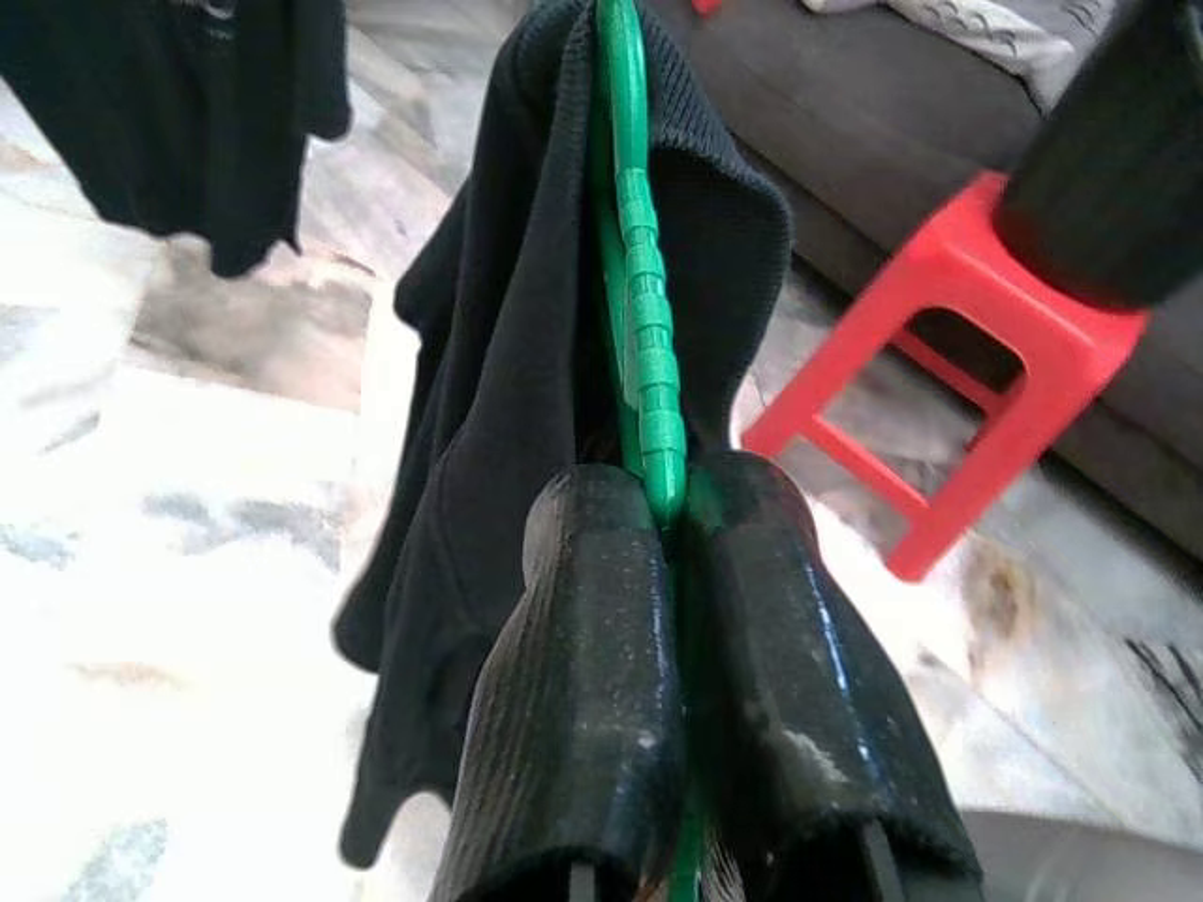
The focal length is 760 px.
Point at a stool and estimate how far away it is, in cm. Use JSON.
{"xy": [953, 267], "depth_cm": 90.5}
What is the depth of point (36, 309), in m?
1.001
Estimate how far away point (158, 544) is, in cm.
86.6
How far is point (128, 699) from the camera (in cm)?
76.9
